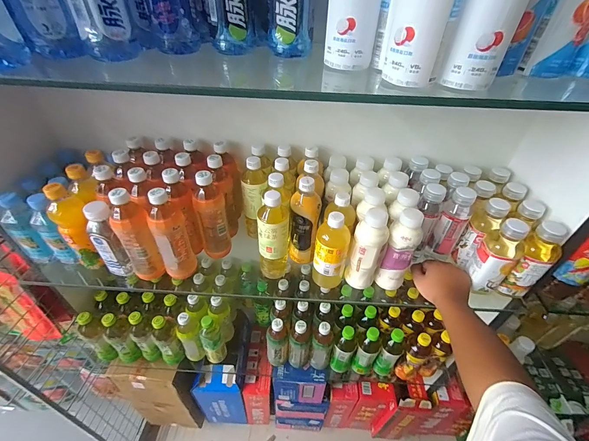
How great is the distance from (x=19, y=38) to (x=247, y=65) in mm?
290

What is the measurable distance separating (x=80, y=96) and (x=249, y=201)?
0.427 m

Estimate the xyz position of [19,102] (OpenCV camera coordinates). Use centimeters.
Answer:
(-54.4, -23.5, 56.3)

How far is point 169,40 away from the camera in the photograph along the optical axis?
1.410ft

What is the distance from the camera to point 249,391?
3.442ft

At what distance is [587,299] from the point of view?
62.2cm

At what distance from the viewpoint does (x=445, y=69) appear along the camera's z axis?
34.4 centimetres

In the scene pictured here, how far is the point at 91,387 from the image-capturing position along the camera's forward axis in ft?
3.606

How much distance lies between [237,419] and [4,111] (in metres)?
1.334

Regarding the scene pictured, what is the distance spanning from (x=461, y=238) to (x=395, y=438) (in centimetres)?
110.7

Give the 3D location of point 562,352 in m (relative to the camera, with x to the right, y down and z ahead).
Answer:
(1.122, 0.554, 1.192)

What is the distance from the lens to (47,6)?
358mm

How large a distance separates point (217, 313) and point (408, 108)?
78.7 centimetres

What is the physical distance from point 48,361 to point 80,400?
20.2cm

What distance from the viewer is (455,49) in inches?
12.90

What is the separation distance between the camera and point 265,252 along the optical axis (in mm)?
582

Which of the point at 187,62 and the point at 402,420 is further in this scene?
the point at 402,420

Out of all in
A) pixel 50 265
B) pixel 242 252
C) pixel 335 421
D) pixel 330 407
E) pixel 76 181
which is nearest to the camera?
pixel 76 181

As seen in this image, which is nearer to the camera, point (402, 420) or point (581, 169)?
point (581, 169)

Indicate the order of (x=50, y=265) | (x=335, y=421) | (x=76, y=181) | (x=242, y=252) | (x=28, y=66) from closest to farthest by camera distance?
1. (x=28, y=66)
2. (x=76, y=181)
3. (x=50, y=265)
4. (x=242, y=252)
5. (x=335, y=421)

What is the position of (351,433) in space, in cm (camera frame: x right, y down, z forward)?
(26.8, 100.1, 133.8)

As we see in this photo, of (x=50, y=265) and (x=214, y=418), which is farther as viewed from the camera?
(x=214, y=418)

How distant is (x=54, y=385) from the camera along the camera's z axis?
3.659 ft
